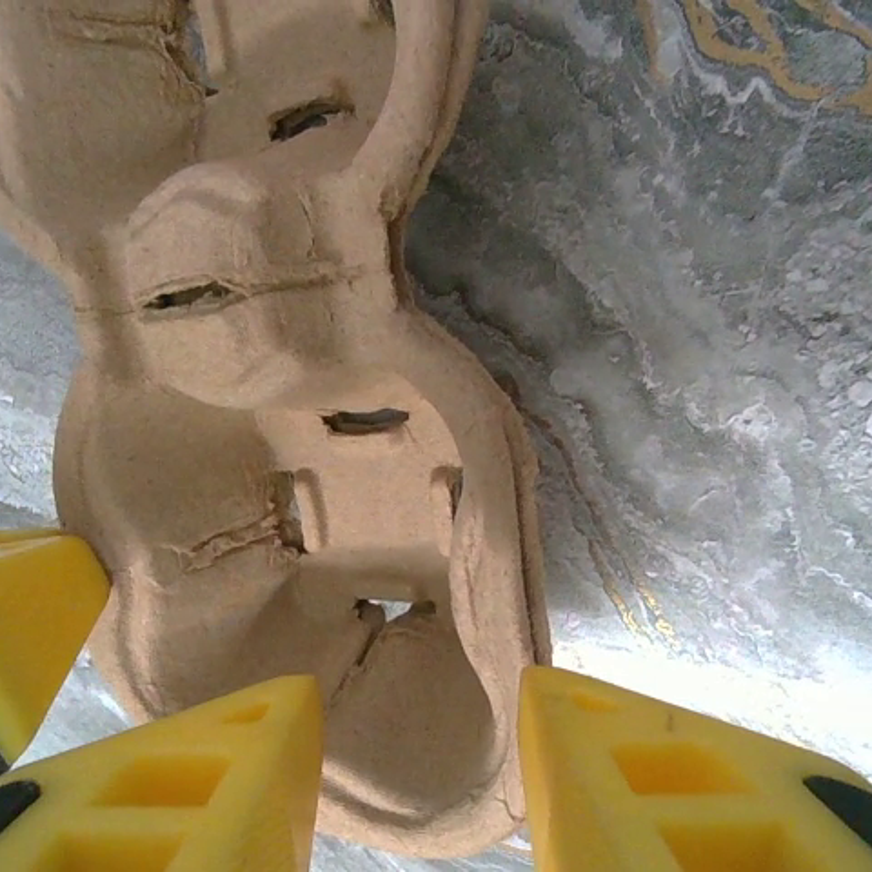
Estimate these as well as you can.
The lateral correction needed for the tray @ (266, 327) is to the left.
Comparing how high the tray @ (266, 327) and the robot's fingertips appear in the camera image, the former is higher.
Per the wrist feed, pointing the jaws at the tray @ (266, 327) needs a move up.
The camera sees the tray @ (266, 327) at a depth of 11.2 centimetres.
